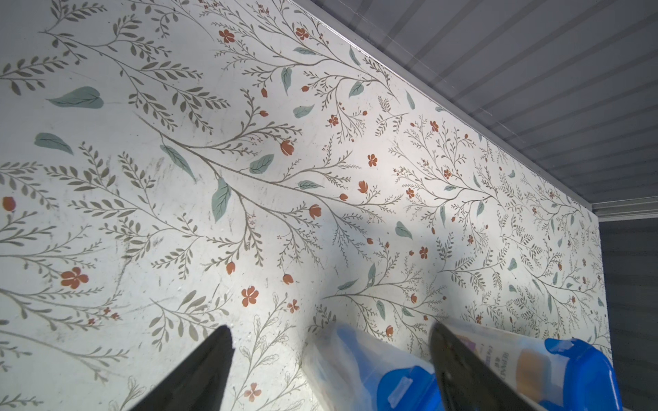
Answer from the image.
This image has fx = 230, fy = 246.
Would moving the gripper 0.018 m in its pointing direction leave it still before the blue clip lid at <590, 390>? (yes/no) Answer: yes
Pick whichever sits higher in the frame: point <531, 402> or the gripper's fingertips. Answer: the gripper's fingertips
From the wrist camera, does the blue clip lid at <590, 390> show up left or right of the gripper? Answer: right
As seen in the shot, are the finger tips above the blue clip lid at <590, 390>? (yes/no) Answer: yes
